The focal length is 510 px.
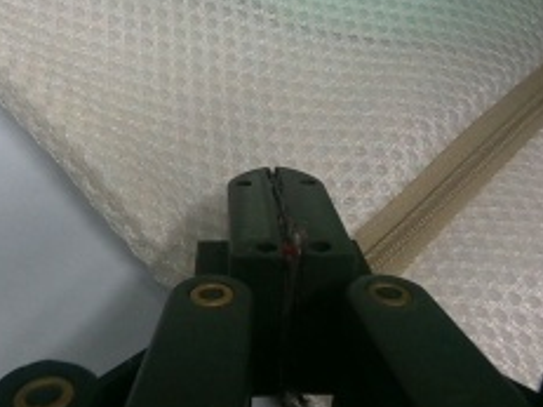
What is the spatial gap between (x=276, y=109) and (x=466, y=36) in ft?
0.204

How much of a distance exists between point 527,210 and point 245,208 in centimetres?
7.1

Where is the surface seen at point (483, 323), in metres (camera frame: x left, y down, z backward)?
(-0.041, 0.024, -0.105)

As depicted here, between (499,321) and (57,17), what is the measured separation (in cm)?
12.2

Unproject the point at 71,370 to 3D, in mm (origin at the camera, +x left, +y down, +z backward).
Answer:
(24, 20, -59)

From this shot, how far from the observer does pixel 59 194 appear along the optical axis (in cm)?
11.0

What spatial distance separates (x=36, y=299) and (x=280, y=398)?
53mm

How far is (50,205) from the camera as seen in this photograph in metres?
0.108

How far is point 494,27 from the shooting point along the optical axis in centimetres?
14.7

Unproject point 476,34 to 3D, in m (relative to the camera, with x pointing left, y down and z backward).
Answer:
(-0.055, -0.046, -0.144)

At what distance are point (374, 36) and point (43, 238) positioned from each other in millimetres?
96

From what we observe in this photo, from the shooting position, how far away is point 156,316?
0.342 ft

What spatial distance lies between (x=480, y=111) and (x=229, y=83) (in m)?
0.063

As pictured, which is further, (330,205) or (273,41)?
(273,41)

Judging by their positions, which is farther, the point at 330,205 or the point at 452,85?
the point at 452,85

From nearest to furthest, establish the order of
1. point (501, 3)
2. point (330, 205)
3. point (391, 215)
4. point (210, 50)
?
point (330, 205), point (391, 215), point (210, 50), point (501, 3)

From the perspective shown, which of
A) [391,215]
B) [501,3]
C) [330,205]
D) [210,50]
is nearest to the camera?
[330,205]

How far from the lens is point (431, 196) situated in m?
0.115

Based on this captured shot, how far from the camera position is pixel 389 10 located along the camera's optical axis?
140 millimetres

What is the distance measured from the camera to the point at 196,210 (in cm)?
9.9

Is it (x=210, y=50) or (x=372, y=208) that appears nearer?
(x=372, y=208)

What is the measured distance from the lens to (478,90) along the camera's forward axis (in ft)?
0.437

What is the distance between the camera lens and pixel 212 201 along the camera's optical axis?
0.332 feet
